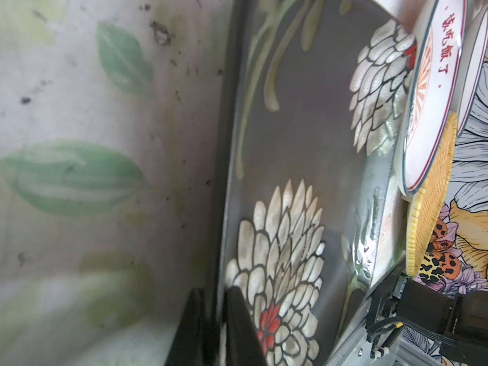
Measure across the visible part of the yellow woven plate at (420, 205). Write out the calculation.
True size ≈ 21.3 cm
Opposite edges: (406, 262), (457, 115)
Size in the image = √((457 - 406)² + (262 - 115)²) = 156 px
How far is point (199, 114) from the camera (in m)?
0.097
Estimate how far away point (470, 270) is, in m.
0.606
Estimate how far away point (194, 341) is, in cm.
6.7
